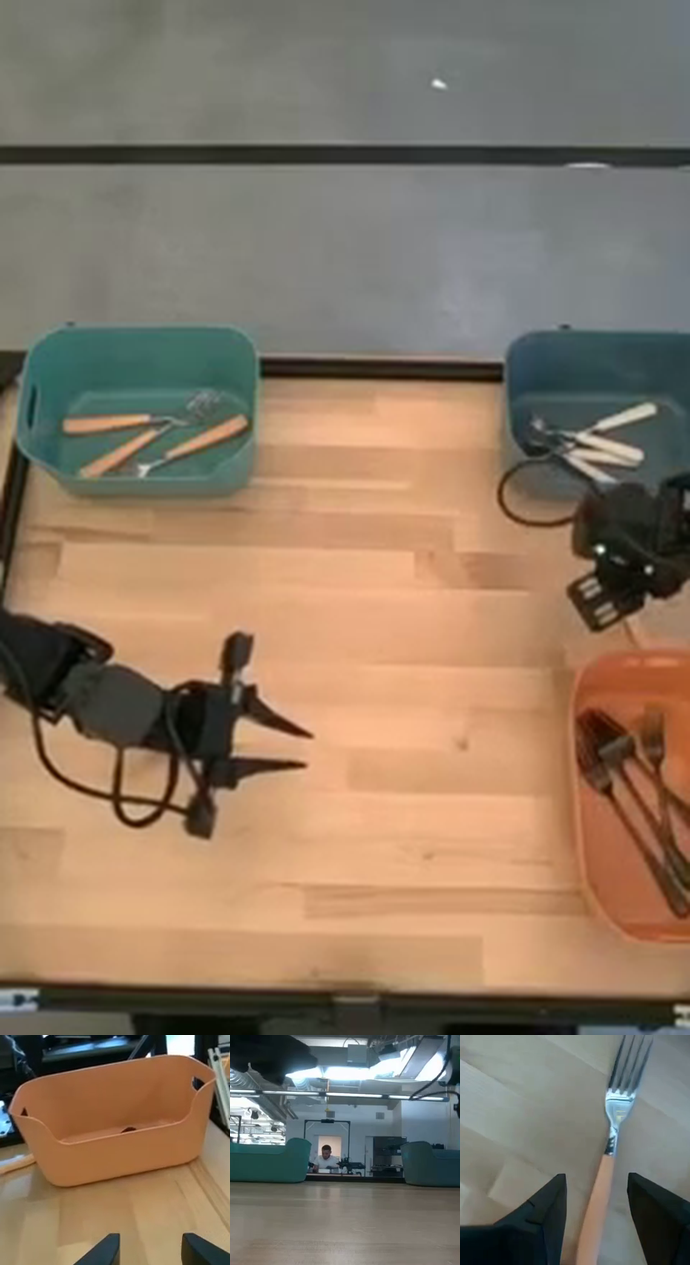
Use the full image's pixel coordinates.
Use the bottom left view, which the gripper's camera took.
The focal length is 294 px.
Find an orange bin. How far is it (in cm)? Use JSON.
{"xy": [113, 1118], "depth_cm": 53.5}
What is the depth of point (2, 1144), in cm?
56.7
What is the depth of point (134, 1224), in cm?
34.6
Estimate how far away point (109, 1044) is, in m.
0.912
